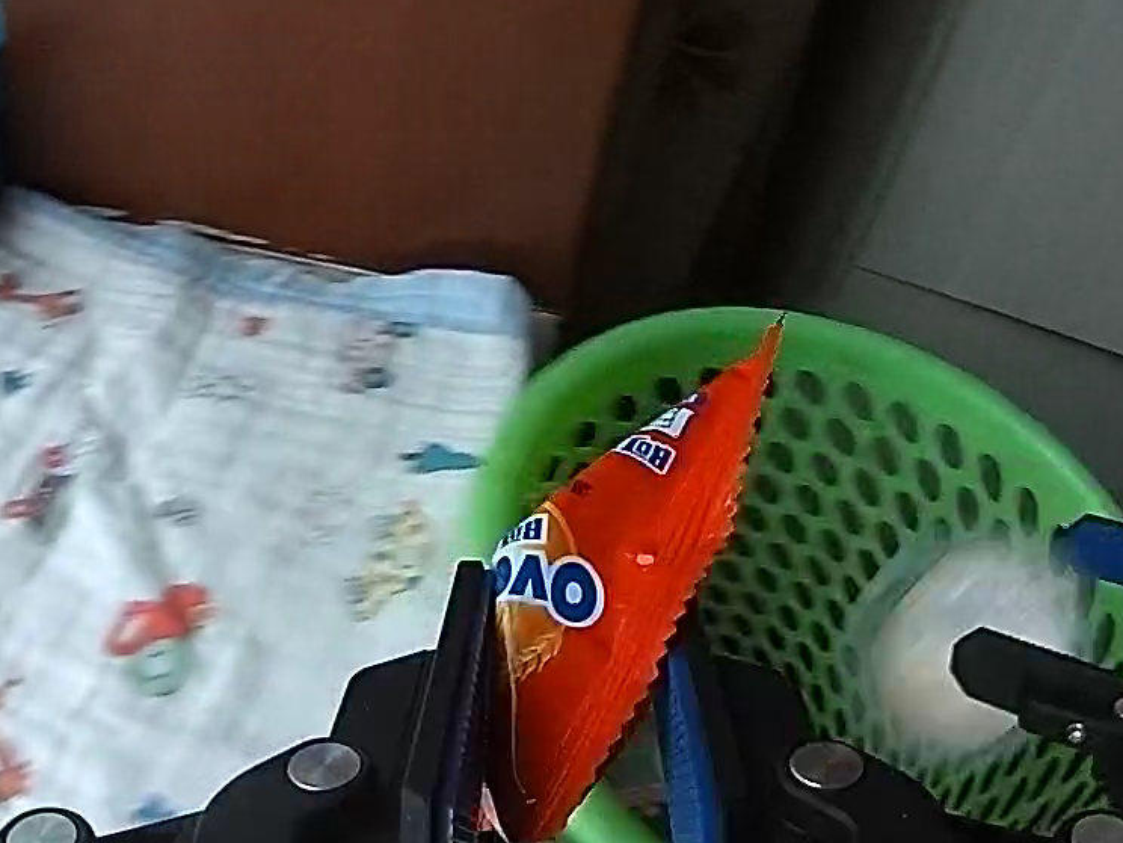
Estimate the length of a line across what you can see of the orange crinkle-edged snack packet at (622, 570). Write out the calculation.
Actual size: about 2.3 cm
Edge pixels: (523, 521), (690, 604)
Size in pixels = sqrt((690 - 523)^2 + (604 - 521)^2) = 186 px
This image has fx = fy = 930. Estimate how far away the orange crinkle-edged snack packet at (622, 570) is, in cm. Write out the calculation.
Depth = focal length * actual size / size in pixels = 930 * 2.3 / 186 = 11.5 cm
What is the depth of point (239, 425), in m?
0.35
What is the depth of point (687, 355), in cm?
37.2
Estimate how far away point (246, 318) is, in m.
0.40
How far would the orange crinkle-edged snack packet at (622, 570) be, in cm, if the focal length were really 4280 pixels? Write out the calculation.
Depth = focal length * actual size / size in pixels = 4280 * 2.3 / 186 = 52.9 cm
